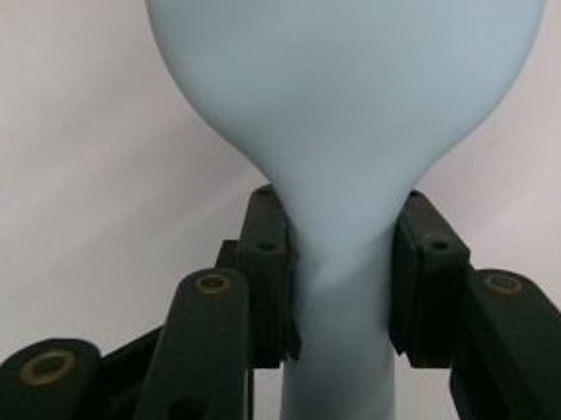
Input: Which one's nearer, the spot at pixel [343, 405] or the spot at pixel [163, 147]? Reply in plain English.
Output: The closer one is the spot at pixel [343, 405].
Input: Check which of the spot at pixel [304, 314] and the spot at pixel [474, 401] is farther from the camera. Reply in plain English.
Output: I'd go with the spot at pixel [304, 314].
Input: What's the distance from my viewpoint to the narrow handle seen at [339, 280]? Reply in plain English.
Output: I'd estimate 8.2 cm.
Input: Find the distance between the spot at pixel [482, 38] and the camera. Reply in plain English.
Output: 6.1 cm from the camera.
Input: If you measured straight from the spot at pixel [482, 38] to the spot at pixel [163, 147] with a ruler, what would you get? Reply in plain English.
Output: Close to 13.0 cm.
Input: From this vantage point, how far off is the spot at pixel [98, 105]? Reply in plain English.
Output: It's about 17.0 cm away.
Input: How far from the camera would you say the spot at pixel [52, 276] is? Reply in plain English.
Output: Maybe 16.3 cm.
